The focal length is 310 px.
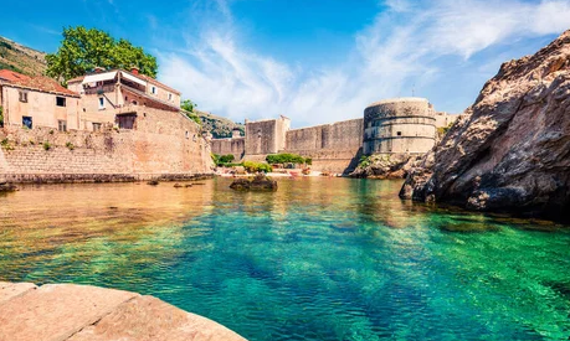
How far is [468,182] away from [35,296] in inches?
513

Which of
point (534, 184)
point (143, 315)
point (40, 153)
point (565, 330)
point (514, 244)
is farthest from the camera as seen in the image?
point (40, 153)

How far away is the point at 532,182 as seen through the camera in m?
9.77

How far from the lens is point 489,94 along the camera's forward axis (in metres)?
13.1

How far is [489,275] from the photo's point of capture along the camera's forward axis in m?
4.97

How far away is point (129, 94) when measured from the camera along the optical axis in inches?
1188

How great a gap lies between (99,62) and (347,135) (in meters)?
36.2

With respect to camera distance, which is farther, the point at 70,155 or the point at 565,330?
the point at 70,155

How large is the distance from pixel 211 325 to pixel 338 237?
5.64 meters

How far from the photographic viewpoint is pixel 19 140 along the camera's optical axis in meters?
19.6

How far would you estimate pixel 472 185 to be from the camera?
11904mm

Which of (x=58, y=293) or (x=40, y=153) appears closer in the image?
(x=58, y=293)

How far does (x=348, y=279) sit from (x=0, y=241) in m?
6.58

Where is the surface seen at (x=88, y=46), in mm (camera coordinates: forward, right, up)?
(35811, -23147, 14579)

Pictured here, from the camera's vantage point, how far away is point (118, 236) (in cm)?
660

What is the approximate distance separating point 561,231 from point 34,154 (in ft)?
86.9

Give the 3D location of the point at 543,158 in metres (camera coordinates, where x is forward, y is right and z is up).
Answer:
(9.50, 7.38, 0.35)

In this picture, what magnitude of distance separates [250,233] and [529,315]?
5.21 meters

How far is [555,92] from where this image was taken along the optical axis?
9.28 m

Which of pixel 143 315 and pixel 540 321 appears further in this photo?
pixel 540 321

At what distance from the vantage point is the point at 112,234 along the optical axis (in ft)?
21.9

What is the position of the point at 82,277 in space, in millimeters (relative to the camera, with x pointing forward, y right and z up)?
(4225, -2854, -1502)

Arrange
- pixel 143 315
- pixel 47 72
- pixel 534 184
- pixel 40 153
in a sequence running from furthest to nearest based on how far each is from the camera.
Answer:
pixel 47 72
pixel 40 153
pixel 534 184
pixel 143 315
